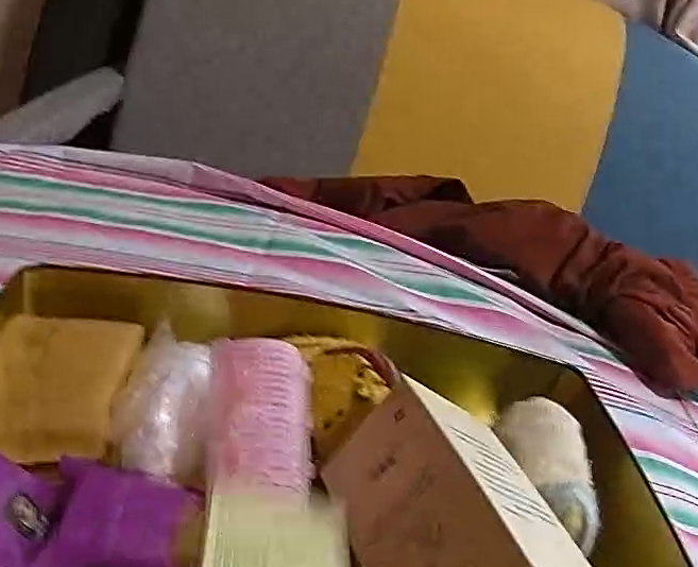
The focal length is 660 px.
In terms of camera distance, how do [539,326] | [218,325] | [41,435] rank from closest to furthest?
[41,435]
[218,325]
[539,326]

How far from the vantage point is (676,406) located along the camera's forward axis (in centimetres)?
47.1

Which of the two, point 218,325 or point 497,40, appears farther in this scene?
point 497,40

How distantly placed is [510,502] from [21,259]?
320mm

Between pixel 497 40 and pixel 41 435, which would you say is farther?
pixel 497 40

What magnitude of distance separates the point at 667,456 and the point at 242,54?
2.765 ft

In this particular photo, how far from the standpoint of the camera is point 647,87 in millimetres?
1035

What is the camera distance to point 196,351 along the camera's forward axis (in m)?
0.25

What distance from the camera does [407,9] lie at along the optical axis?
98.5 centimetres

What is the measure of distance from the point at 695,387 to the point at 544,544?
0.37m

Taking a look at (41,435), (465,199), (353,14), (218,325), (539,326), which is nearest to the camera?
(41,435)

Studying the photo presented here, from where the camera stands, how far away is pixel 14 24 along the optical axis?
3.906 ft

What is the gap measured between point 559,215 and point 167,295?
0.40m

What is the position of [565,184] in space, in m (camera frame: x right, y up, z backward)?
(0.360, 0.184, -1.052)

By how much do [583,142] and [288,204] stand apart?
687 mm

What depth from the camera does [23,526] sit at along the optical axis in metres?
0.17

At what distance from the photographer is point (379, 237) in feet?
1.75

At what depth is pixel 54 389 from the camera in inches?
9.06

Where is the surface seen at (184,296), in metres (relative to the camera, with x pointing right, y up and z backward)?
(-0.073, -0.005, -0.288)

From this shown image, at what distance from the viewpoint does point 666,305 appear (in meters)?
0.50

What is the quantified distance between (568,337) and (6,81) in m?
1.26

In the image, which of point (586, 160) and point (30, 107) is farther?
point (586, 160)

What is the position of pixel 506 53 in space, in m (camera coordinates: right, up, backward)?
(0.258, 0.388, -1.003)
